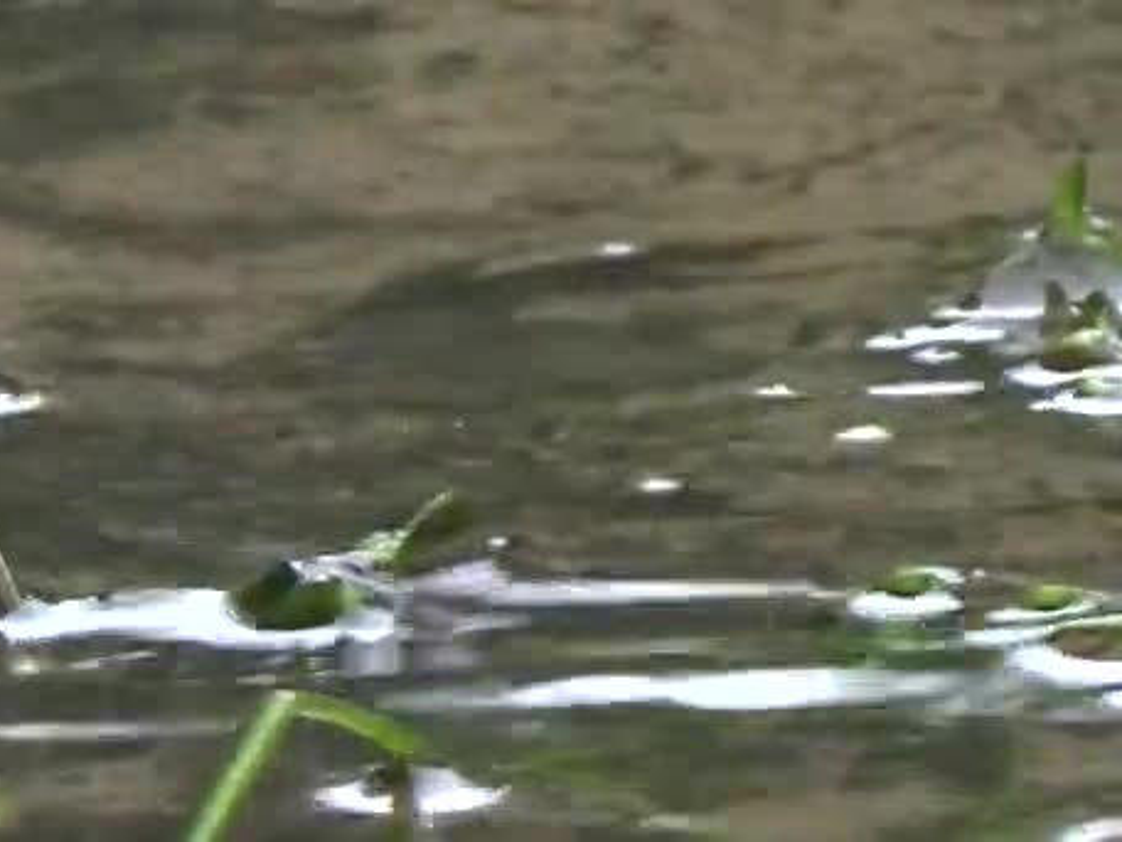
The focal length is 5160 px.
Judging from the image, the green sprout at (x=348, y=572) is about 47 mm long.
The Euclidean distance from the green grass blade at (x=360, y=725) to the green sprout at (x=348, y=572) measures 134 mm.
